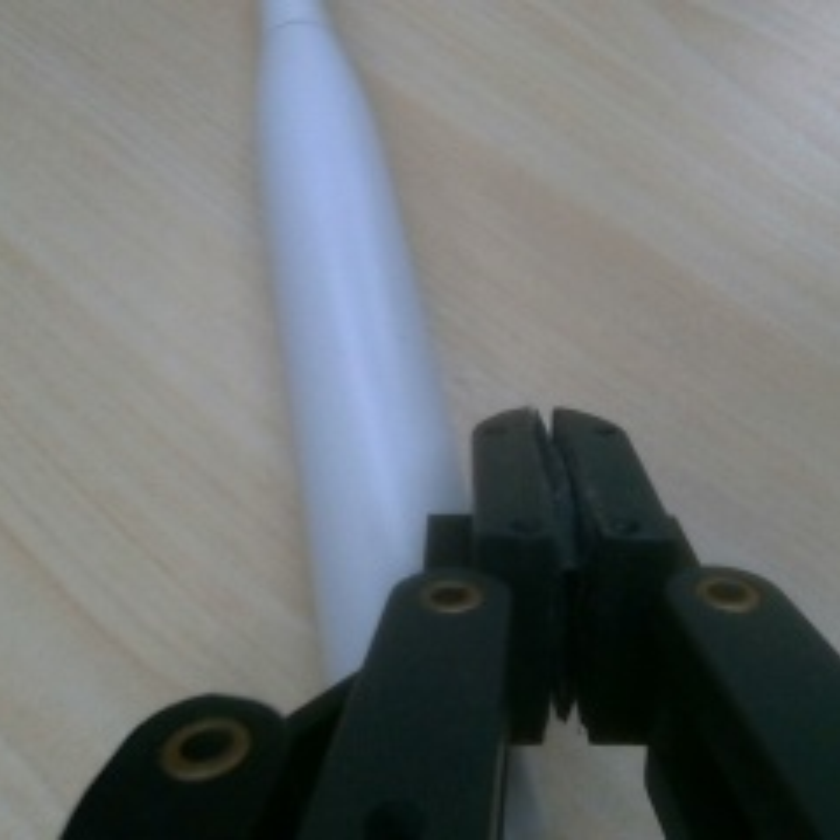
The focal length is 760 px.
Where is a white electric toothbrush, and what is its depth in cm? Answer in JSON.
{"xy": [344, 351], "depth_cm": 12.4}
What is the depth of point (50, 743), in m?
0.12
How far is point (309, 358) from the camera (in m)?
0.13
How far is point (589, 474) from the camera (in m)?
0.09
